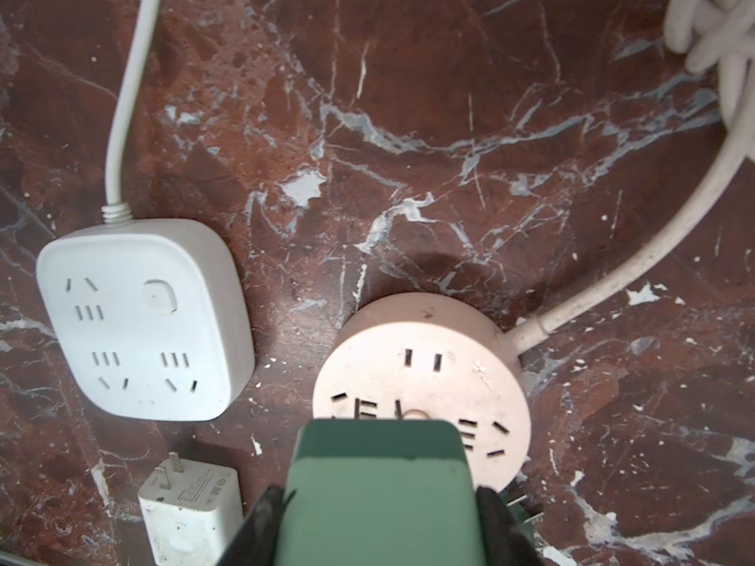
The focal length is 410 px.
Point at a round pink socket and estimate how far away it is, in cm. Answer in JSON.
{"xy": [425, 369], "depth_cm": 18.0}
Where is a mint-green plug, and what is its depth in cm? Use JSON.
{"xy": [378, 510], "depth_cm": 8.2}
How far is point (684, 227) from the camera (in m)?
0.149
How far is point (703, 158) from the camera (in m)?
0.158
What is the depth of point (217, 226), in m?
0.211
